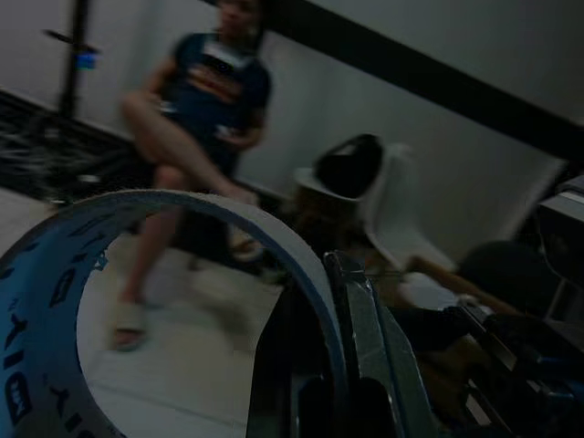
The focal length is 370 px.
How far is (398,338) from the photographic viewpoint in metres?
0.072

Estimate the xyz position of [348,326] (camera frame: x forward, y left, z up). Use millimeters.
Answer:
(70, -9, -20)

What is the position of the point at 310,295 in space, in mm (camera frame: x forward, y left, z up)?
(68, -2, -14)

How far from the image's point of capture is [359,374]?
0.063m

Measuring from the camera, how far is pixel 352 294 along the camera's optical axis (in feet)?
0.253

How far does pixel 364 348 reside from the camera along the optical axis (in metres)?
0.066

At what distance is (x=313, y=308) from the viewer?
0.072 meters

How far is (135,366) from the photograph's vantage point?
2.963ft

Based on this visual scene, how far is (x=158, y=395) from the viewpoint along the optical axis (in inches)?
34.38

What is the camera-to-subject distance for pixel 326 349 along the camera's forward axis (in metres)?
0.070

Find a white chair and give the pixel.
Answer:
[382,213]

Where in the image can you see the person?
(196,109)
